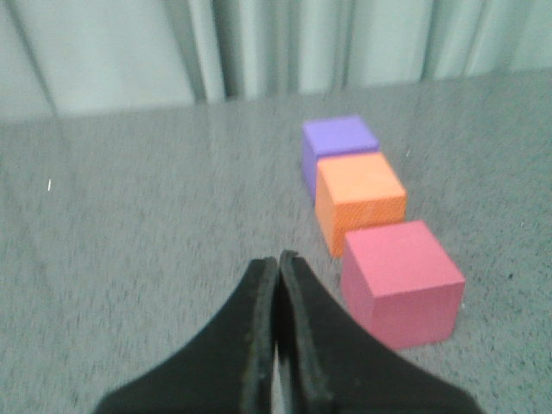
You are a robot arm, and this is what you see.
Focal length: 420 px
**Question:** Given pixel (254, 151) and pixel (249, 285), return the one farther from the camera.
**Answer:** pixel (254, 151)

**Question:** Given pixel (488, 185) and pixel (382, 49), return the one farther from the camera.
**Answer:** pixel (382, 49)

**Question:** Given pixel (58, 367) and pixel (147, 44), return the one farther from the camera.
**Answer:** pixel (147, 44)

**Question:** What's the length of the vector from pixel (147, 44) to pixel (58, 367)? In inches, please. Round it.
**Answer:** 17 inches

